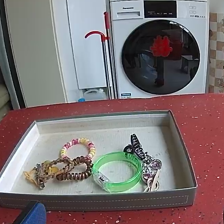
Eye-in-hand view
**Question:** Say the depth of the small metal trinket at column 151, row 170.
**Answer:** Somewhere near 30.3 cm.

**Question:** For this image, determine the depth of the grey tray at column 92, row 202.
**Answer:** The depth is 24.4 cm.

**Question:** Nearer to camera: pixel column 22, row 196, or pixel column 160, row 18?
**Answer:** Closer: pixel column 22, row 196

**Question:** Would pixel column 15, row 200 be more than 11 cm from the camera in this shot? Yes or no?
**Answer:** Yes

**Question:** Depth of pixel column 167, row 135 from the viewer?
**Answer:** 38.9 cm, roughly.

**Question:** What's the distance to pixel column 182, row 131 from the camera position?
**Answer:** 40.3 cm or so.

